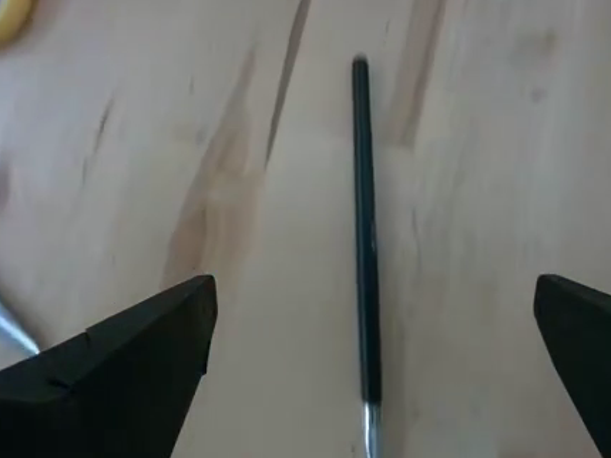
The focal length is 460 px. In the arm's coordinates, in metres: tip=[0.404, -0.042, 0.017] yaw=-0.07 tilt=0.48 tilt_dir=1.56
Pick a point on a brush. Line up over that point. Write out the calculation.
Brush: pixel (365, 241)
Going straight down, the gripper lands at: (372, 287)
Error right in the image ≈ -0.002 m
Error up in the image ≈ 0.015 m
Image right, in the arm's axes = (cos(yaw), sin(yaw)) = (cos(-0.07), sin(-0.07)) = (0.998, -0.070)
Image up, in the arm's axes = (-sin(yaw), cos(yaw)) = (0.070, 0.998)
Move = error right × image right + error up × image up = -0.002 × (0.998, -0.070) + 0.015 × (0.070, 0.998) = (-0.001, 0.015) m
Goal = tip + move = (0.404, -0.042) + (-0.001, 0.015) = (0.403, -0.027) m
Length of the move = √((-0.001)² + 0.015²) = 0.015 m
Already lined up (within 0.02 m)? 0.015 < 0.02, so yes
